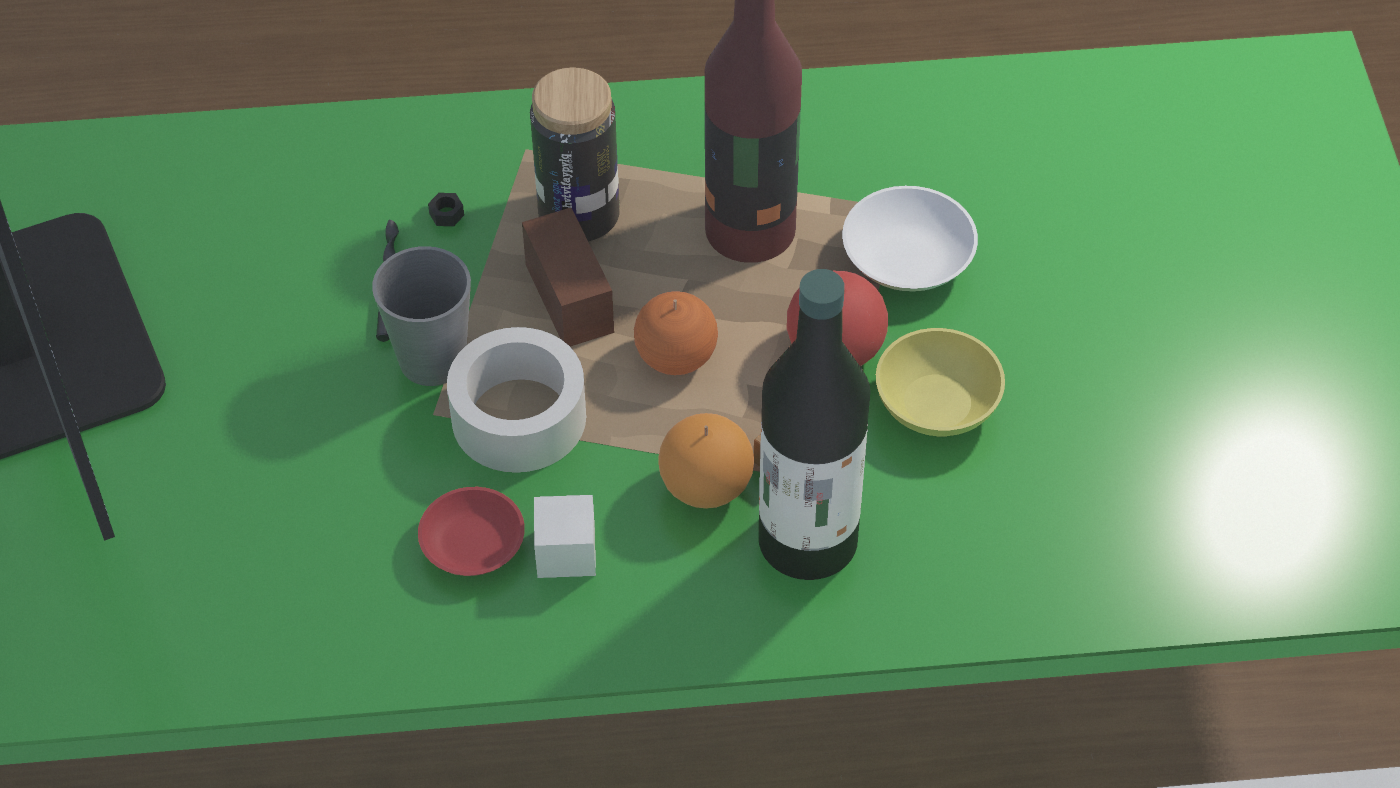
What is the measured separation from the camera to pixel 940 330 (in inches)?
77.83

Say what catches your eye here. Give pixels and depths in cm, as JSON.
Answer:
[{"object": "block", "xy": [568, 277], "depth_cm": 198.4}, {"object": "cup", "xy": [418, 298], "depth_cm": 198.4}]

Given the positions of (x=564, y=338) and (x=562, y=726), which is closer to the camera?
(x=564, y=338)

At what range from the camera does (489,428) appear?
190.2 cm

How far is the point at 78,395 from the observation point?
1971mm

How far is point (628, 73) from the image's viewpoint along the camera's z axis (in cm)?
322.0

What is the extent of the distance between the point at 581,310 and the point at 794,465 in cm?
29.5

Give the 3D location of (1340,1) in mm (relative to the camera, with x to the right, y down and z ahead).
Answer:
(847, -519, 3296)

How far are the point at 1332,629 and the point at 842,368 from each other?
1.444 feet

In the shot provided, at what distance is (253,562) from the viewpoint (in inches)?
74.28

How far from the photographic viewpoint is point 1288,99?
2.174 meters

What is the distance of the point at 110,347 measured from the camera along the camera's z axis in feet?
6.560

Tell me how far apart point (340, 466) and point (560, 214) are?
0.903 ft

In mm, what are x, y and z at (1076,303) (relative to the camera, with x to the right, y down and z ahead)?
(308, -74, 2036)

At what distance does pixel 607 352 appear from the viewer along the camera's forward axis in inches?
79.01

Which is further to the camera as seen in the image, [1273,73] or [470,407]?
[1273,73]

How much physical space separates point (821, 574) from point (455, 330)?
0.342 meters
